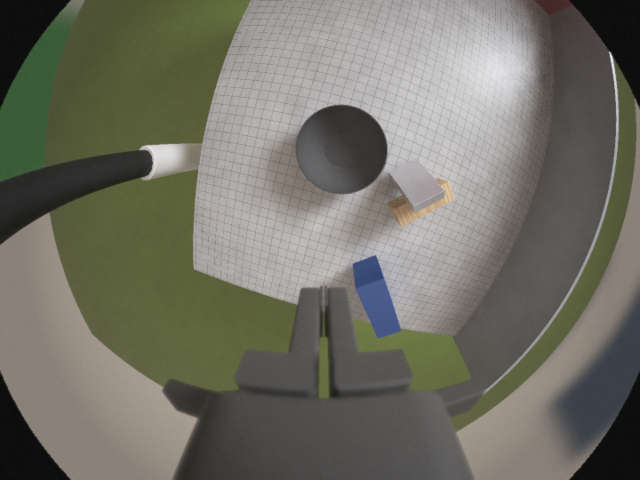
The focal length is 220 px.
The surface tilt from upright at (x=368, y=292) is 90 degrees.
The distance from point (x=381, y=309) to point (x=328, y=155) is 31 centimeters.
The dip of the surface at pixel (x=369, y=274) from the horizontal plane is 90 degrees.
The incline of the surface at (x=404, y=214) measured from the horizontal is 0 degrees.
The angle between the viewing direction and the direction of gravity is 23 degrees.
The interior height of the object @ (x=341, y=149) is 5 centimeters.
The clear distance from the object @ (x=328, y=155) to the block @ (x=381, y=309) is 15 centimeters.
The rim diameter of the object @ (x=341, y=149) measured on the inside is 15 centimeters.
